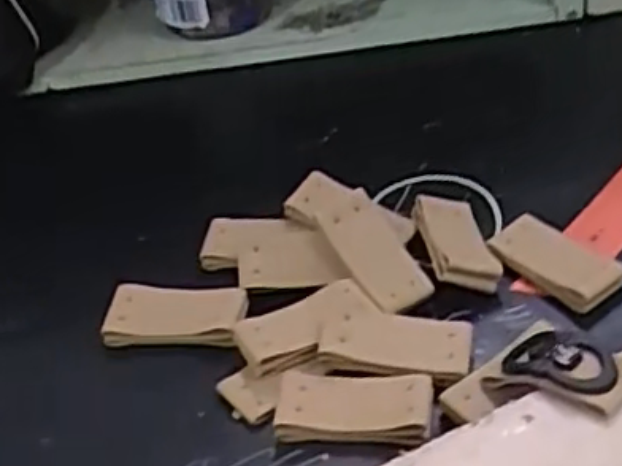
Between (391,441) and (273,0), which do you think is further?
(273,0)

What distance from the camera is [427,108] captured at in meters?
0.648

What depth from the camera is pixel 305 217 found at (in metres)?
0.464

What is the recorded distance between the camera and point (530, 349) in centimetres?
36.9

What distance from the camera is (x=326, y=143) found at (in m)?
0.566

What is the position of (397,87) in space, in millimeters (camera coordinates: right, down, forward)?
(60, -100, 646)

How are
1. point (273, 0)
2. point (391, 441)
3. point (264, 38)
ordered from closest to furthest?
point (391, 441)
point (264, 38)
point (273, 0)

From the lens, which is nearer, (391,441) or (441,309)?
(391,441)

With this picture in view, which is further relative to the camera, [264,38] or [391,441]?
[264,38]

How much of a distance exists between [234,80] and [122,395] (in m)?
0.293

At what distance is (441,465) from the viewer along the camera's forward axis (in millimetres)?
327

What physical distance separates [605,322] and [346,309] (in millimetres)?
118

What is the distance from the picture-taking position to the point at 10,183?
0.634m

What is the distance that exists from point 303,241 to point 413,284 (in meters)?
0.063

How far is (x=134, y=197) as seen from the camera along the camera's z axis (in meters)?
0.625

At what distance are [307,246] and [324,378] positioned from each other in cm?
8.2

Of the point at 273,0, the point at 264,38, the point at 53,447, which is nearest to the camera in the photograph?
the point at 53,447

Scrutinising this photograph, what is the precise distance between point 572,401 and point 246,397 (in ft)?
0.451

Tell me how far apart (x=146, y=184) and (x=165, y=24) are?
0.372 ft

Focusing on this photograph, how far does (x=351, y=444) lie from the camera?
36.8 centimetres

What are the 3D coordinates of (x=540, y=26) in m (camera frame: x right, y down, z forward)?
(0.158, -0.142, 0.641)

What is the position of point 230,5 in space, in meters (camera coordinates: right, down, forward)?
(-0.055, -0.158, 0.667)

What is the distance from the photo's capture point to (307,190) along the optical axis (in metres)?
0.474
